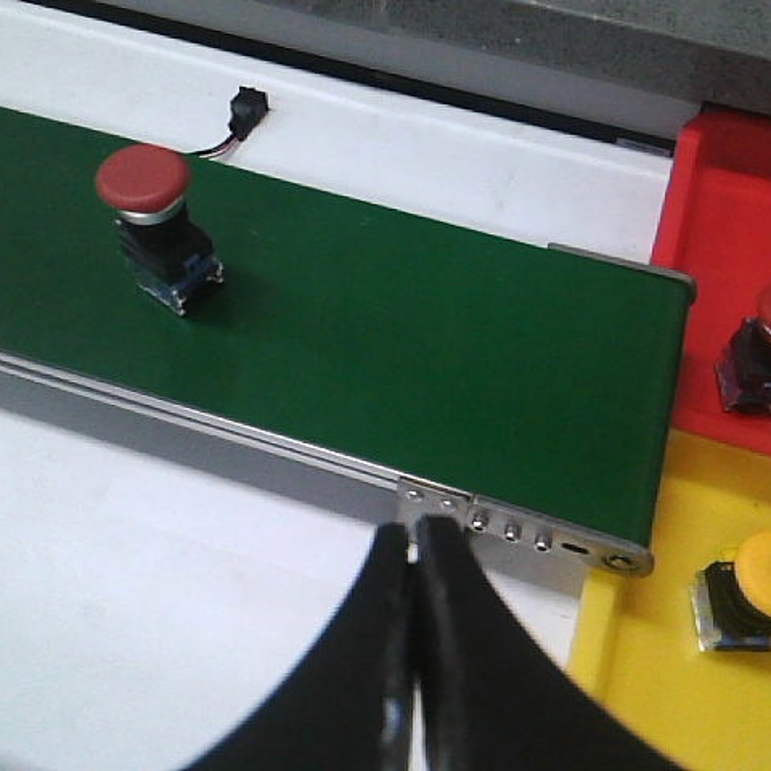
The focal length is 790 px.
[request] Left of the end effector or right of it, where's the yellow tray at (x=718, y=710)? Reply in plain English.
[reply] Right, I think.
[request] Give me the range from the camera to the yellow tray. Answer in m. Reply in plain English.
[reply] About 0.355 m from the camera.
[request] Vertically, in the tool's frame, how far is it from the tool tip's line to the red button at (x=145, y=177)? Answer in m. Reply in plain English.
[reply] The red button at (x=145, y=177) is 0.028 m up.
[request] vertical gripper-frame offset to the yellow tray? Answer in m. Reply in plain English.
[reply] You need 0.197 m down.
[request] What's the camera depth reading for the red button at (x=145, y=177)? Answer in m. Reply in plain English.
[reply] It's about 0.333 m away.
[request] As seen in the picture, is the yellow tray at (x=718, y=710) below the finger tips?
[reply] Yes.
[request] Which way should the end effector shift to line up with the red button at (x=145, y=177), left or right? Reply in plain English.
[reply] Left, judging by the image.
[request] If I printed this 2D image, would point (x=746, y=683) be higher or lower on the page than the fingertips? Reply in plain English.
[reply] In the 2D image, point (x=746, y=683) appears lower than the fingertips.
